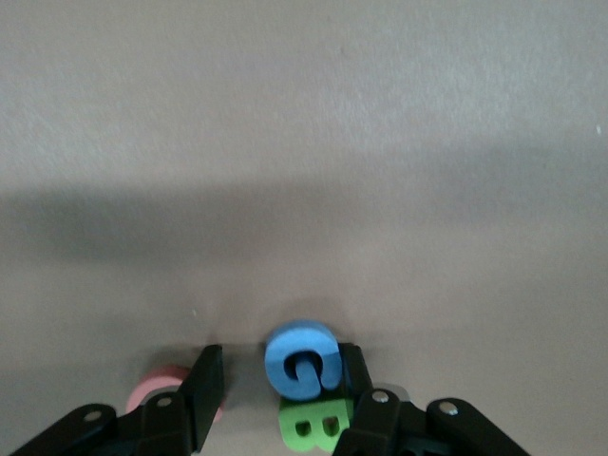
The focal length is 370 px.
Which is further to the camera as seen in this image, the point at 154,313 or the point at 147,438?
the point at 154,313

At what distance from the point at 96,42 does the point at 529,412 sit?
0.769 ft

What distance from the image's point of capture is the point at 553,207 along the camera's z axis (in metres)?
0.147

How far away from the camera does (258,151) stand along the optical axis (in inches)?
5.54

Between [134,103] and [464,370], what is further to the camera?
[464,370]

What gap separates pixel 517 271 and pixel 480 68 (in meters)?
0.082

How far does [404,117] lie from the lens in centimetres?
14.0

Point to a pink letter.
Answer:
(156,386)

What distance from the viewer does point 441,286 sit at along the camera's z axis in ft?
0.499

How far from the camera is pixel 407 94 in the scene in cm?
13.8

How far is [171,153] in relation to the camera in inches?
5.51

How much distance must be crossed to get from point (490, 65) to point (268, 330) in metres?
0.135

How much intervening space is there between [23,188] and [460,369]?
19.3 centimetres

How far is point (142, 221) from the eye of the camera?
144mm

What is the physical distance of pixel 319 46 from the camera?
0.441ft

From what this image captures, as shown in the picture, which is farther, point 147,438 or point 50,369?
point 50,369

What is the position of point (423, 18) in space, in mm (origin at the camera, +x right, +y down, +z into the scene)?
(43, -77, 133)

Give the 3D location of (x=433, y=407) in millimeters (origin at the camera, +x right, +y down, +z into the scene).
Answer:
(37, 52, 106)
